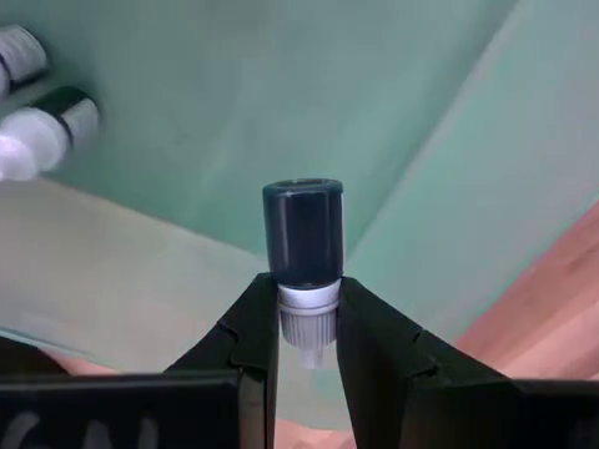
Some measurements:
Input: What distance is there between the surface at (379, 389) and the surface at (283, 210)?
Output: roughly 40 millimeters
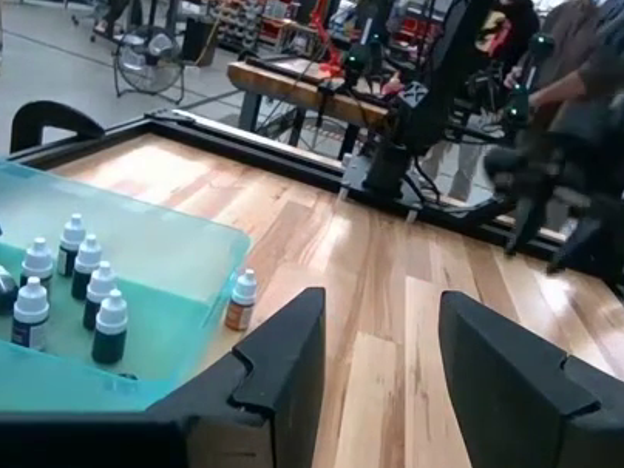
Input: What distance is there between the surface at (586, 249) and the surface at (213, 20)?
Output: roughly 4133 millimeters
